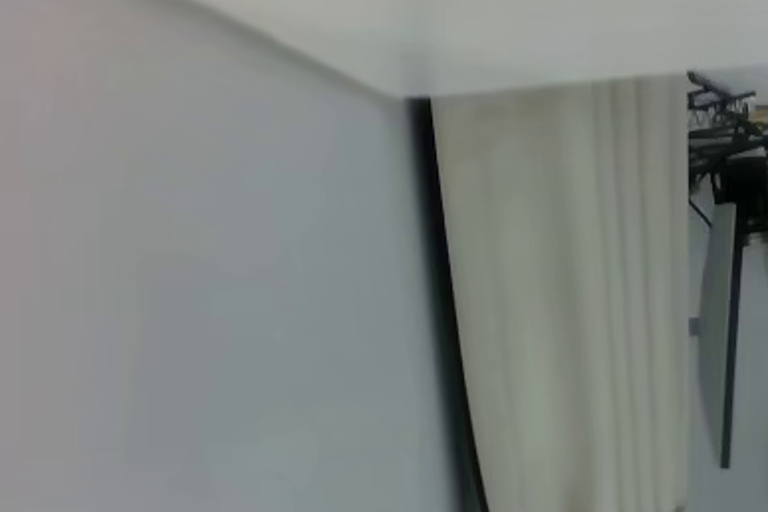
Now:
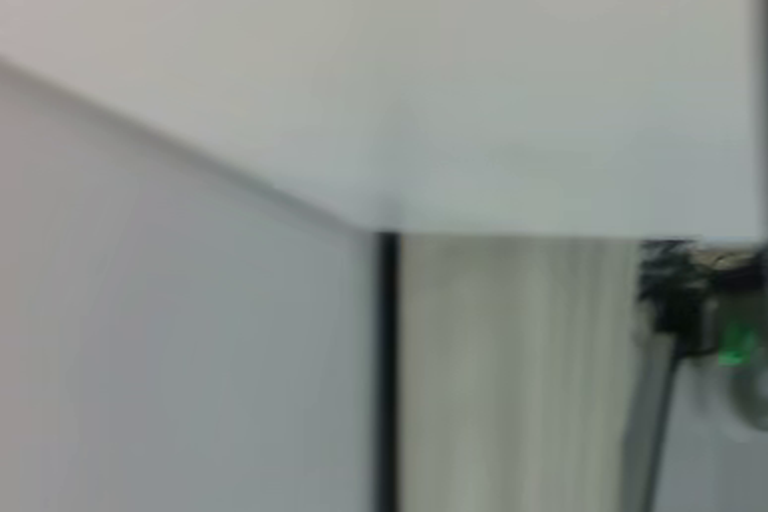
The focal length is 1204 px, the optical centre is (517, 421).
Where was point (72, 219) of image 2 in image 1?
[70, 79]
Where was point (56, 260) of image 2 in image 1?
[58, 123]
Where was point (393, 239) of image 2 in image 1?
[427, 108]
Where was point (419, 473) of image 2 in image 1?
[483, 355]
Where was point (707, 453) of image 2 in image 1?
out of view
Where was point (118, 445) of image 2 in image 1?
[155, 321]
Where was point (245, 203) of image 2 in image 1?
[258, 68]
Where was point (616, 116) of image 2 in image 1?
out of view
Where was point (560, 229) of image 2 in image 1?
[597, 72]
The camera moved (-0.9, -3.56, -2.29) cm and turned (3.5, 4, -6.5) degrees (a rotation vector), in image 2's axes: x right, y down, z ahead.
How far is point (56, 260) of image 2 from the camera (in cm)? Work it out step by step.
Same point in image 1: (58, 123)
Lens distortion: small
Corrected for the turn = (58, 123) rotated by (-3.5, -4, 6.5) degrees = (0, 137)
Shift in y = 137 - 260 = -123 px
Pixels from centre = 137 - 421 = -284 px
Depth = (focal length * move down - pixels from centre * move ahead) / shift = (1204 * (-3.56) - (-284) * (-2.29)) / (-123) = (-4286.24 - 650.36) / (-123) = -4936.6 / (-123) = 40.1 cm
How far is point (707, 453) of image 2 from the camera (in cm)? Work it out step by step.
Same point in image 1: out of view, so can't triangulate
Depth by eye ≈ 240.1 cm
